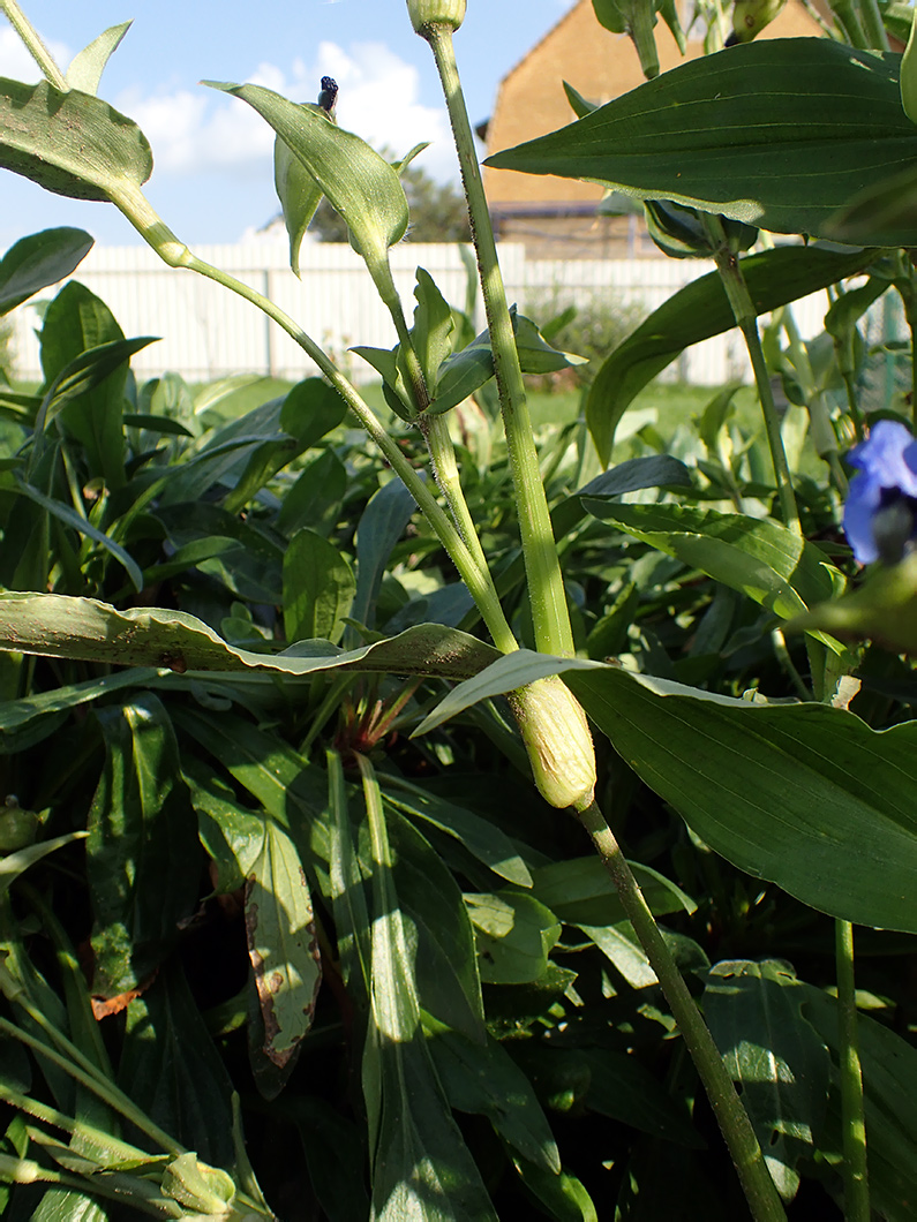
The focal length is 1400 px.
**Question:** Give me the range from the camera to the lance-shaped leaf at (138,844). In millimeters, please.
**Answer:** 475 mm.

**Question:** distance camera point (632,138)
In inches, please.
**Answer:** 15.4 in.

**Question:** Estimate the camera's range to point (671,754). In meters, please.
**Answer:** 0.367 m.

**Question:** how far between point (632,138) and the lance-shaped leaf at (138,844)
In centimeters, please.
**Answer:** 27.7 cm.

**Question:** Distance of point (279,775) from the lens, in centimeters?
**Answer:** 48.8 cm.

